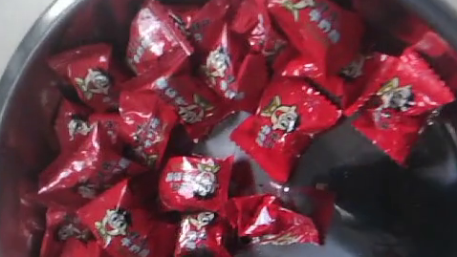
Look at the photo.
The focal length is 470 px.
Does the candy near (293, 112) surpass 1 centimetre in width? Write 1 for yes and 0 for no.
1
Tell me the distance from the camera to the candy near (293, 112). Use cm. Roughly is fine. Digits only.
19
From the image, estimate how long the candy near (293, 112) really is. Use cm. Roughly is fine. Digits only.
4
